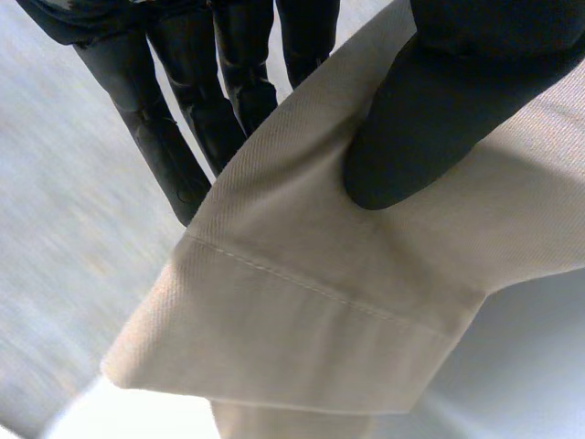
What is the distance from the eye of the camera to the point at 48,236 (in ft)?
1.810

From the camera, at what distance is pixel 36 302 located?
55.6 cm

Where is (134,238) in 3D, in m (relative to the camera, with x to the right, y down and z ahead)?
(-0.266, 0.026, 0.600)

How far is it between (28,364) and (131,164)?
0.355 meters

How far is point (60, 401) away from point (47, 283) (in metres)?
0.201

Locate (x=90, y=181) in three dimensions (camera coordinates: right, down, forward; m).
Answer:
(-0.321, -0.065, 0.565)

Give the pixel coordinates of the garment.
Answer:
[302,303]

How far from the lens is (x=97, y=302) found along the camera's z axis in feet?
1.935

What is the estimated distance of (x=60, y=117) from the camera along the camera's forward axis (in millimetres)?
539

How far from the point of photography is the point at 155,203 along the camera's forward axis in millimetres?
606

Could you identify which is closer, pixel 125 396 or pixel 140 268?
pixel 125 396

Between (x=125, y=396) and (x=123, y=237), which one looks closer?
(x=125, y=396)

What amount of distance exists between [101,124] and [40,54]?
121mm

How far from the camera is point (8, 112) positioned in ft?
1.686

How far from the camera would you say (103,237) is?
0.582 metres

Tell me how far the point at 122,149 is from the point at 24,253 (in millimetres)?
215

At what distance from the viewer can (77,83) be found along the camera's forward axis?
0.542m
